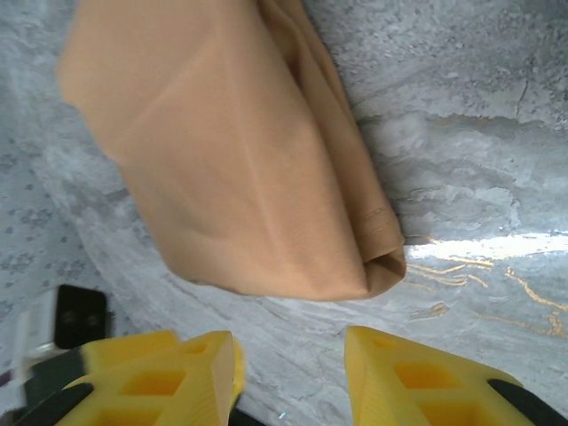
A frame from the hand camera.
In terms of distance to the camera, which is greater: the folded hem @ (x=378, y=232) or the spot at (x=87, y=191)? spot at (x=87, y=191)
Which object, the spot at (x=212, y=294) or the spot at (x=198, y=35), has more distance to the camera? spot at (x=212, y=294)
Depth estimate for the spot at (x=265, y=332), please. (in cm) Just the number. 30.6
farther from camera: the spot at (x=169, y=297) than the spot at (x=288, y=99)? Yep.
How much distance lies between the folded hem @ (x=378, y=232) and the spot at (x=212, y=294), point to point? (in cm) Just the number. 24.2
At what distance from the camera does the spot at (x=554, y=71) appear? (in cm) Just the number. 10.0
